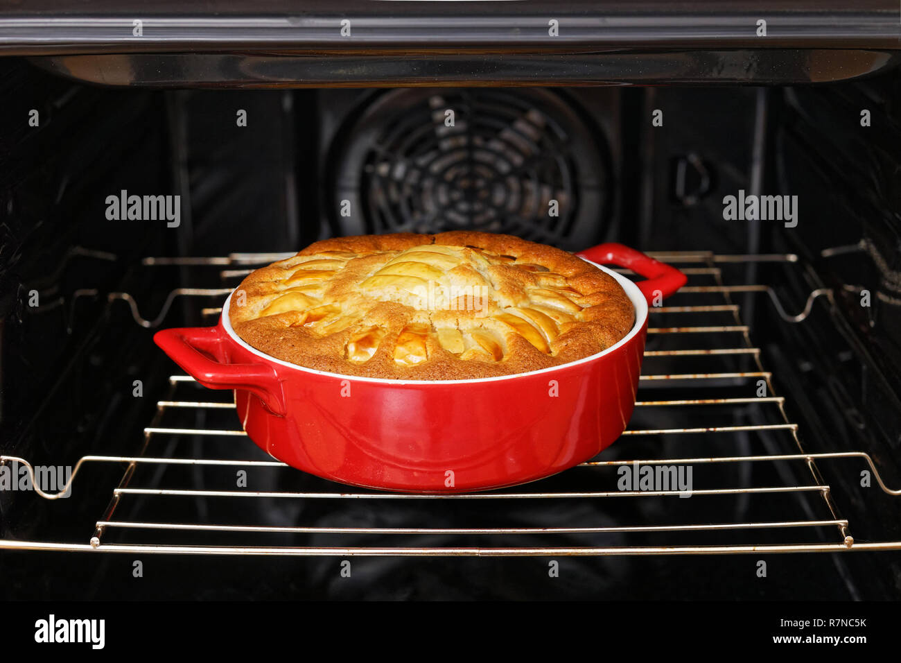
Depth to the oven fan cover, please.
1.109 m
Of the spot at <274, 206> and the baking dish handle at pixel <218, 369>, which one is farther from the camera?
the spot at <274, 206>
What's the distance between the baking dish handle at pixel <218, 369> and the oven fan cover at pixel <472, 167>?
0.321 m
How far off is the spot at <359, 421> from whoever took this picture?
0.856 m
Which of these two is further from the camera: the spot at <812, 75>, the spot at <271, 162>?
the spot at <271, 162>
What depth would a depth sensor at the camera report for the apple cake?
0.911 m
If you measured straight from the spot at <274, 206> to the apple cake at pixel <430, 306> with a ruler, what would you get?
0.257 m
